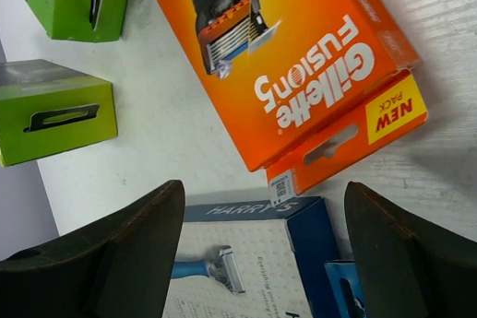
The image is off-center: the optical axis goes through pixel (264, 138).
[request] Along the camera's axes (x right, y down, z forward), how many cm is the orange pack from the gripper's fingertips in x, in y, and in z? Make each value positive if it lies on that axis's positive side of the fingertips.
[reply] [1.7, -5.8, 1.3]
